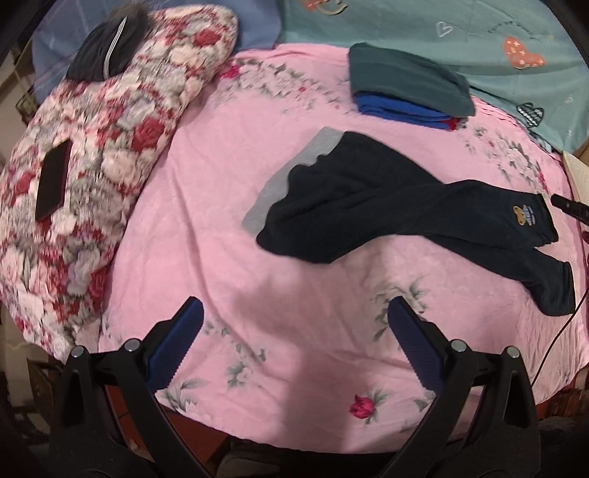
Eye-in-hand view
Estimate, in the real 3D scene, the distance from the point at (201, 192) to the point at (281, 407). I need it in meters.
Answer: 0.293 m or so.
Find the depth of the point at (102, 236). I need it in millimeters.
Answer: Depth: 234 mm.
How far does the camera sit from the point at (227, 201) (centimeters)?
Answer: Close to 29.5 cm.
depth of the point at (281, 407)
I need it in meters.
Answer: 0.184 m, roughly.
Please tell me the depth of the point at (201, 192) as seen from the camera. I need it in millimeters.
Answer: Around 302 mm.
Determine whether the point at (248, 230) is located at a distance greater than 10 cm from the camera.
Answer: yes
